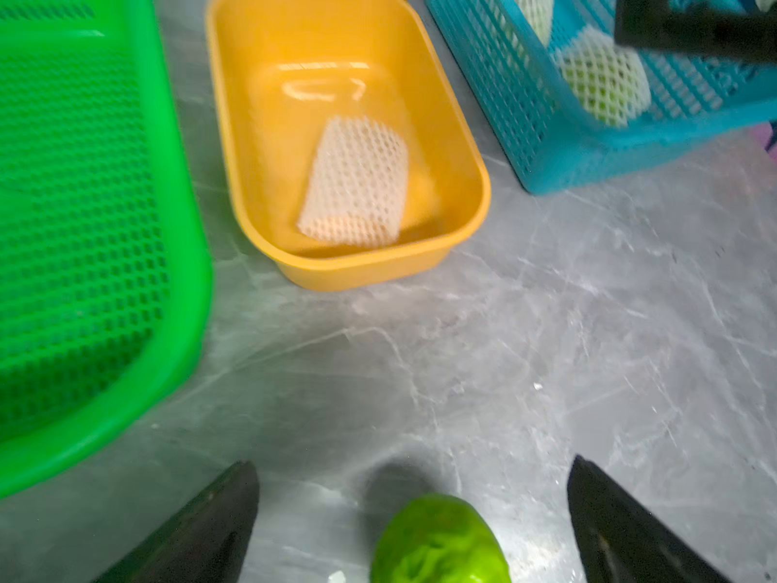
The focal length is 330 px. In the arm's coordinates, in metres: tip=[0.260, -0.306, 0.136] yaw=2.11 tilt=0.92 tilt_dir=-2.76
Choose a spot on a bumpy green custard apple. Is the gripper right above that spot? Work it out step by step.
Bumpy green custard apple: at (439, 545)
Spot straight below the gripper: (380, 465)
Error right in the picture ≈ 0.021 m
Error up in the picture ≈ -0.028 m
Picture right, in the arm's axes = (cos(yaw), sin(yaw)) = (cos(2.11), sin(2.11)) = (-0.513, 0.858)
Picture up, in the arm's axes = (-sin(yaw), cos(yaw)) = (-0.858, -0.513)
Move = error right × picture right + error up × picture up = 0.021 × (-0.513, 0.858) + (-0.028) × (-0.858, -0.513) = (0.013, 0.032) m
Target = tip + move = (0.260, -0.306) + (0.013, 0.032) = (0.273, -0.274) m
Distance to move = √(0.013² + 0.032²) = 0.035 m
Lined up (within 0.02 m)? 0.035 ≥ 0.02, so no
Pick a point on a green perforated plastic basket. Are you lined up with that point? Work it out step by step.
Green perforated plastic basket: at (90, 265)
Spot straight below the gripper: (380, 465)
Error right in the picture ≈ -0.194 m
Error up in the picture ≈ 0.110 m
Picture right, in the arm's axes = (cos(yaw), sin(yaw)) = (cos(2.11), sin(2.11)) = (-0.513, 0.858)
Picture up, in the arm's axes = (-sin(yaw), cos(yaw)) = (-0.858, -0.513)
Move = error right × picture right + error up × picture up = -0.194 × (-0.513, 0.858) + 0.110 × (-0.858, -0.513) = (0.005, -0.223) m
Target = tip + move = (0.260, -0.306) + (0.005, -0.223) = (0.265, -0.529) m
Distance to move = √(0.005² + (-0.223)²) = 0.223 m
Lined up (within 0.02 m)? 0.223 ≥ 0.02, so no
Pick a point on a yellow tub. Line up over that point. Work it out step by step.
Yellow tub: at (310, 61)
Spot straight below the gripper: (380, 465)
Error right in the picture ≈ -0.084 m
Error up in the picture ≈ 0.324 m
Picture right, in the arm's axes = (cos(yaw), sin(yaw)) = (cos(2.11), sin(2.11)) = (-0.513, 0.858)
Picture up, in the arm's axes = (-sin(yaw), cos(yaw)) = (-0.858, -0.513)
Move = error right × picture right + error up × picture up = -0.084 × (-0.513, 0.858) + 0.324 × (-0.858, -0.513) = (-0.235, -0.238) m
Target = tip + move = (0.260, -0.306) + (-0.235, -0.238) = (0.025, -0.544) m
Distance to move = √((-0.235)² + (-0.238)²) = 0.334 m
Lined up before moving (within 0.02 m)? 0.334 ≥ 0.02, so no
